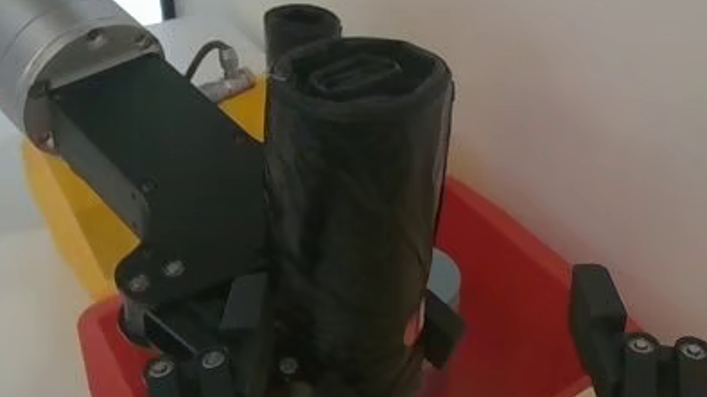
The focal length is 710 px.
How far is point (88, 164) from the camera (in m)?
0.23
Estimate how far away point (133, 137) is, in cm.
22.0
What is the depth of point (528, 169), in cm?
45.4
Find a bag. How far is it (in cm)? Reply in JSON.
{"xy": [354, 214], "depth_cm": 15.3}
